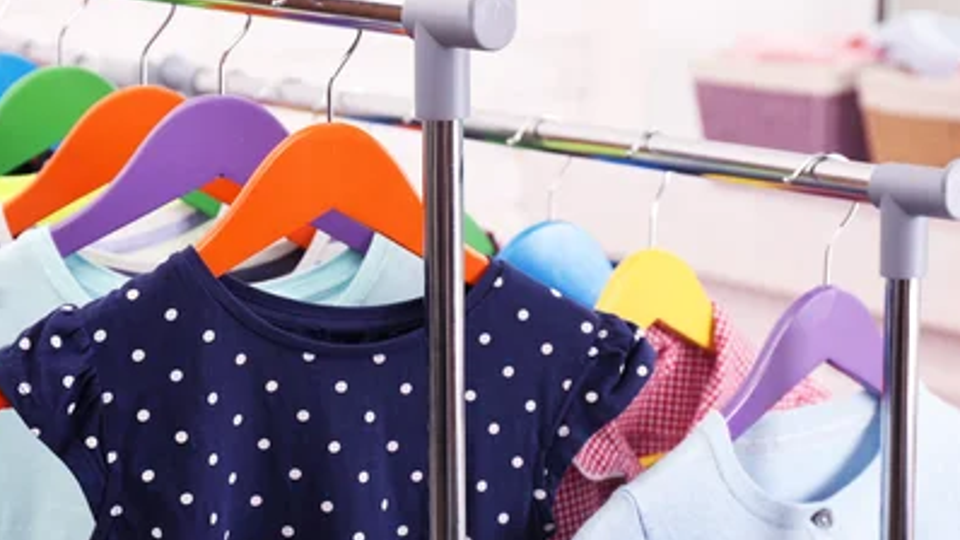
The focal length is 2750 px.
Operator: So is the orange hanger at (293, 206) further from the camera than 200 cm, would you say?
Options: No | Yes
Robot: No
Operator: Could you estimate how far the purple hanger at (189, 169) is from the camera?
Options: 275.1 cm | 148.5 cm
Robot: 148.5 cm
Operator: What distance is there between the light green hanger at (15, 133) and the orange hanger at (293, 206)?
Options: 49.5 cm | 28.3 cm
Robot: 28.3 cm
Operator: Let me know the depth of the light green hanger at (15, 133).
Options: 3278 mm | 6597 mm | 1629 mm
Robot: 1629 mm
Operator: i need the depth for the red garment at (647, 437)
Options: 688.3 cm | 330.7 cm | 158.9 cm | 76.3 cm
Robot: 158.9 cm
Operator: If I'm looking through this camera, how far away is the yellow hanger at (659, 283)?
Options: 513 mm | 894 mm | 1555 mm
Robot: 1555 mm
